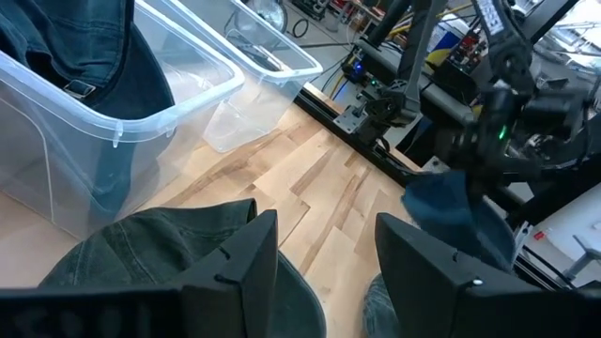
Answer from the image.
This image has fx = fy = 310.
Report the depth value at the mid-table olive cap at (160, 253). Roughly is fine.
about 28 cm
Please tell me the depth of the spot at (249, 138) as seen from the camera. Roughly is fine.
about 49 cm
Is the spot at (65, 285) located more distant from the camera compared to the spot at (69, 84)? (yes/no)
no
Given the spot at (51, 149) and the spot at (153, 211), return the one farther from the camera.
the spot at (153, 211)
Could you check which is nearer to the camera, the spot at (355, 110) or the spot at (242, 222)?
the spot at (242, 222)
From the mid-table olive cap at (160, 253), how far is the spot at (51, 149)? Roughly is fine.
about 12 cm
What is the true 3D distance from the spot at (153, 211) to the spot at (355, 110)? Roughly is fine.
about 63 cm
